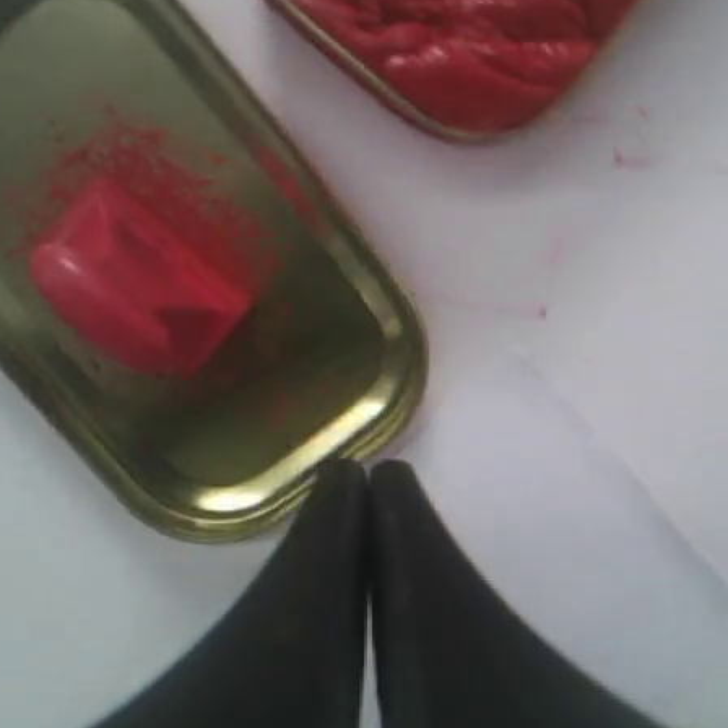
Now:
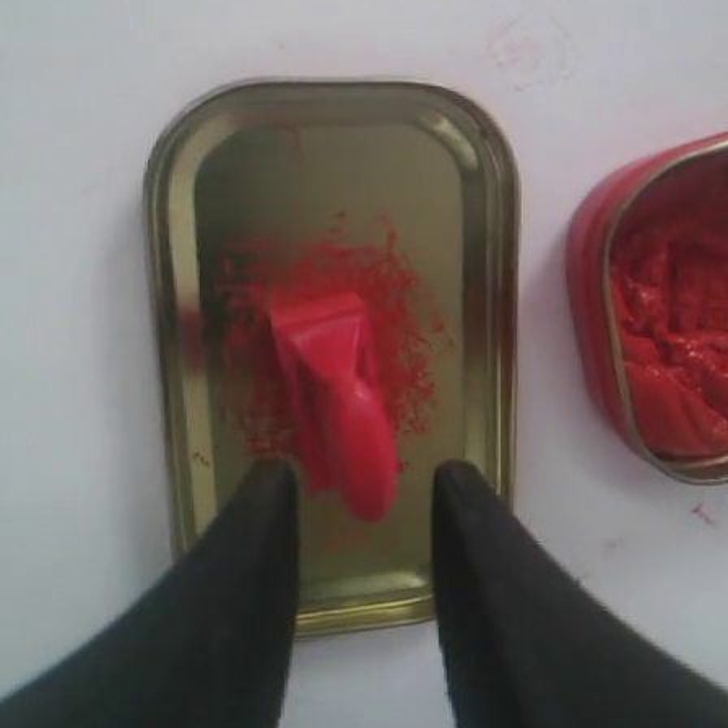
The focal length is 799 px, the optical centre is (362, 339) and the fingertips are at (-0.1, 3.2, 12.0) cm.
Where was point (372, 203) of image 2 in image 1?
[72, 93]
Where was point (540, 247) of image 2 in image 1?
[247, 14]
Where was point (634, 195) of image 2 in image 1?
out of view
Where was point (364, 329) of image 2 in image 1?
[119, 204]
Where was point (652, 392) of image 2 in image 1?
[447, 72]
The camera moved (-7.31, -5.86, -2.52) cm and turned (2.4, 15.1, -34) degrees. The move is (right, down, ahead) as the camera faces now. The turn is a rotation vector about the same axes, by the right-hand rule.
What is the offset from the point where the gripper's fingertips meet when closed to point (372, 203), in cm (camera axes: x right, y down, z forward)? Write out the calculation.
Same point in image 1: (72, 93)
Lens distortion: small
With the camera's turn undone = (72, 93) rotated by (-2.4, -15.1, 34) degrees = (32, -92)
Disparity in x = 32 − 372 = -340 px
Pixels from centre = 32 − 362 = -330 px
Depth = (focal length × move right − pixels from centre × move ahead) ÷ disparity = (799 × (-7.31) − (-330) × (-2.52)) ÷ (-340) = (-5840.69 − 831.6) ÷ (-340) = -6672.29 ÷ (-340) = 19.6 cm
Right of the camera = (x − centre x) × depth ÷ focal length = (372 − 362) × 19.6 ÷ 799 = 0.2 cm
Down from the camera = (y − centre y) × depth ÷ focal length = (203 − 339) × 19.6 ÷ 799 = -3.3 cm
From the fingertips = (right, down, depth) − fingertips = (0.2, -3.3, 19.6) − (-0.1, 3.2, 12.0) = (0.3, -6.5, 7.6) cm
Between the fingers? no
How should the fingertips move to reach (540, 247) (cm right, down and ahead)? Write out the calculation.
Same point in image 1: (247, 14)
Lens distortion: small
With the camera's turn undone = (247, 14) rotated by (-2.4, -15.1, 34) degrees = (240, -32)
Disparity in x = 240 − 540 = -300 px
Pixels from centre = 240 − 362 = -122 px
Depth = (focal length × move right − pixels from centre × move ahead) ÷ disparity = (799 × (-7.31) − (-122) × (-2.52)) ÷ (-300) = (-5840.69 − 307.44) ÷ (-300) = -6148.13 ÷ (-300) = 20.5 cm
Right of the camera = (x − centre x) × depth ÷ focal length = (540 − 362) × 20.5 ÷ 799 = 4.6 cm
Down from the camera = (y − centre y) × depth ÷ focal length = (247 − 339) × 20.5 ÷ 799 = -2.4 cm
From the fingertips = (right, down, depth) − fingertips = (4.6, -2.4, 20.5) − (-0.1, 3.2, 12.0) = (4.7, -5.6, 8.5) cm
Between the fingers? no
